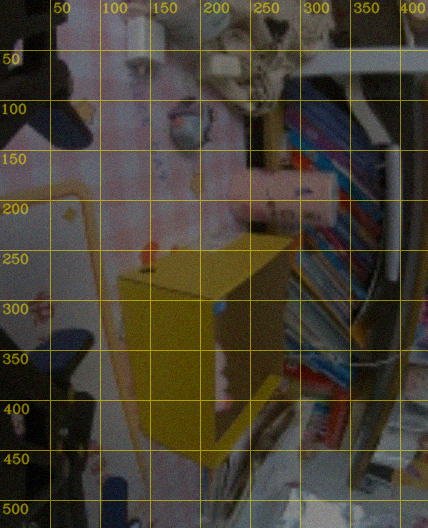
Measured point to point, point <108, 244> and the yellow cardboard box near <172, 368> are 143 millimeters apart.
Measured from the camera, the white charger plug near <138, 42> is 288 millimeters away.
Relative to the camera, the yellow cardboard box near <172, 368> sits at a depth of 339 millimeters.
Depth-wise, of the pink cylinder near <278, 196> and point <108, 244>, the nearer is point <108, 244>.
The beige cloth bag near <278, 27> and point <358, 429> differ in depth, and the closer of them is the beige cloth bag near <278, 27>.
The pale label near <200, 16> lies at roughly 293 millimeters from the camera.
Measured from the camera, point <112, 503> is 190 millimeters away.
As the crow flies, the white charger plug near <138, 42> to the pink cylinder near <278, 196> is 290 millimeters.
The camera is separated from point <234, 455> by 589 millimeters.
